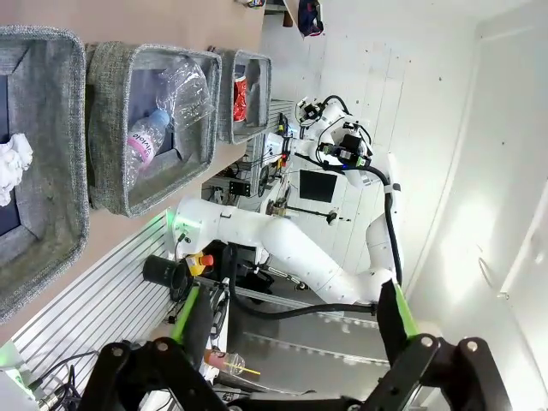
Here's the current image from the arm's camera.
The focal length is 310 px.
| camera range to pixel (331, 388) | 272.0 centimetres. |
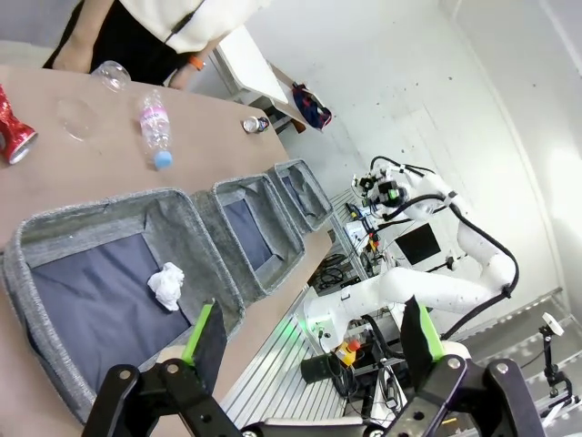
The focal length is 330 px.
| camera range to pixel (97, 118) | 46.6 centimetres. |
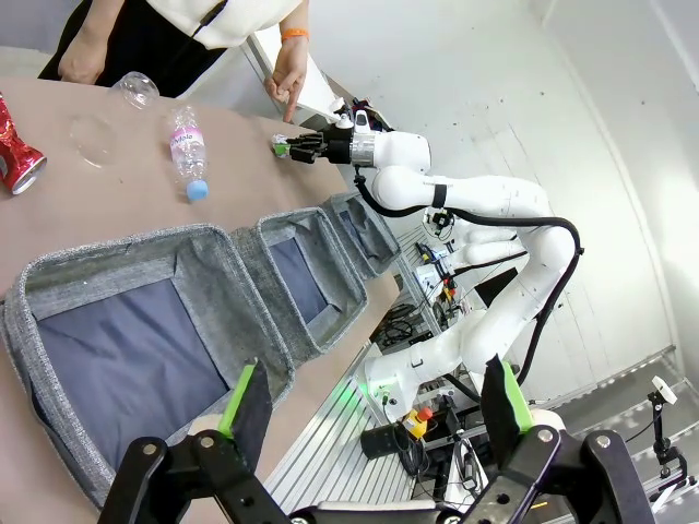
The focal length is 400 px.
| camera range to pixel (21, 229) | 29.5 centimetres. |
